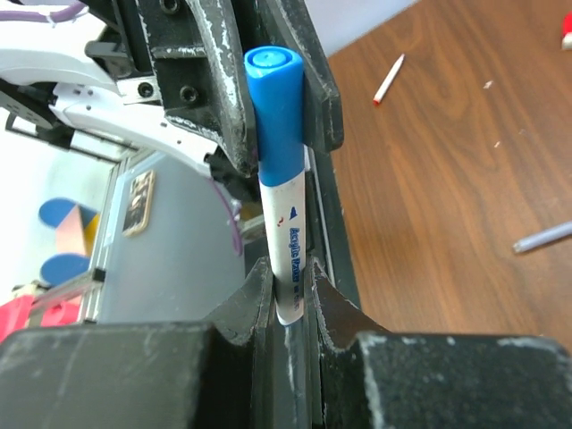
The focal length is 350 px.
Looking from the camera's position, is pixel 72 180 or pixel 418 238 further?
pixel 72 180

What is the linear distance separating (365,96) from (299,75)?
0.49m

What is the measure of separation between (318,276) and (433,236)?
0.31 m

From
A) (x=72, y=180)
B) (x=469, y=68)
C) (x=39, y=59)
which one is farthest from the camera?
(x=72, y=180)

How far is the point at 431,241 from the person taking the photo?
0.38m

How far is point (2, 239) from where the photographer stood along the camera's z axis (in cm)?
188.5

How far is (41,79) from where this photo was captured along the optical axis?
32.9cm

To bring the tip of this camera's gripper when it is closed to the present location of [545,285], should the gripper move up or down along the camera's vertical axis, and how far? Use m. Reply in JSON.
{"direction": "down", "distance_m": 0.041}

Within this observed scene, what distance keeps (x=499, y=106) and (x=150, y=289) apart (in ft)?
1.99

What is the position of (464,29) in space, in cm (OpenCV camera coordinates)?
(23.3, -25.9, 47.2)

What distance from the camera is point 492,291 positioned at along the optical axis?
33.2 centimetres

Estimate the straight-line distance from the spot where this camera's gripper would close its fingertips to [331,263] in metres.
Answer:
0.30

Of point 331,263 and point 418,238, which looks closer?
point 418,238

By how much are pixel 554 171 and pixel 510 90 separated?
117 millimetres

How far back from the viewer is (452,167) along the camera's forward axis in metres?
0.40

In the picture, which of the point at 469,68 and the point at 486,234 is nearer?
the point at 486,234

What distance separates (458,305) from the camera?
344 millimetres

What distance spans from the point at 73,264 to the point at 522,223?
206.8cm

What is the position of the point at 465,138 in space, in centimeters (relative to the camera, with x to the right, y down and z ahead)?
(20.2, -9.5, 40.9)

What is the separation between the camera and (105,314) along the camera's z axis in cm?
69.0

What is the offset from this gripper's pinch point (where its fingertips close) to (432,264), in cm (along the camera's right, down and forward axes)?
(15.0, 3.0, 22.5)

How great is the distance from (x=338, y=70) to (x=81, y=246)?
5.995 feet

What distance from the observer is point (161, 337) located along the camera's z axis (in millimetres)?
34

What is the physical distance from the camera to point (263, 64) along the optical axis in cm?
6.8

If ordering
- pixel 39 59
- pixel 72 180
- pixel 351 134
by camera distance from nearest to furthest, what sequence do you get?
pixel 39 59 → pixel 351 134 → pixel 72 180

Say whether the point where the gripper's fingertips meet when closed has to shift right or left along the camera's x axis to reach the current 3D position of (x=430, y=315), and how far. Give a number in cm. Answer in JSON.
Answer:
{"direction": "right", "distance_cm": 14.1}

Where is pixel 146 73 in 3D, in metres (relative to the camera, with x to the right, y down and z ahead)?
(-0.059, -0.058, 0.139)
